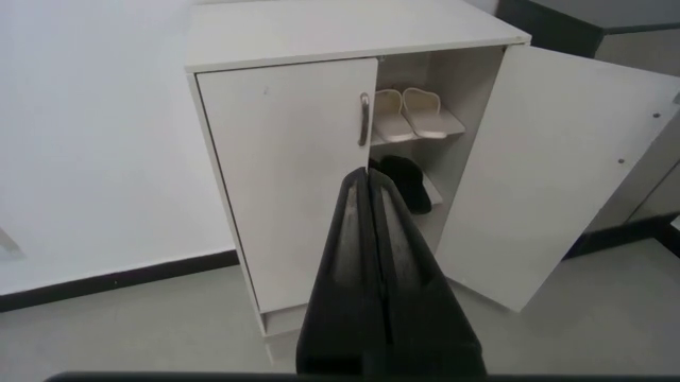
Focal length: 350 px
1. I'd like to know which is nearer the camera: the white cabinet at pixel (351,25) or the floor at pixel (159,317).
The white cabinet
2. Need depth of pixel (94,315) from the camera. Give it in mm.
~1012 millimetres
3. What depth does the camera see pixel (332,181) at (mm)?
~625 millimetres
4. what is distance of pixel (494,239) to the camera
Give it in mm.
~816 millimetres
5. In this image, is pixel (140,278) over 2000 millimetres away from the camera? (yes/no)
No
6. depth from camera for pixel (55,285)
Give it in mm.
~1000 millimetres
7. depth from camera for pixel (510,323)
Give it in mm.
~1075 millimetres
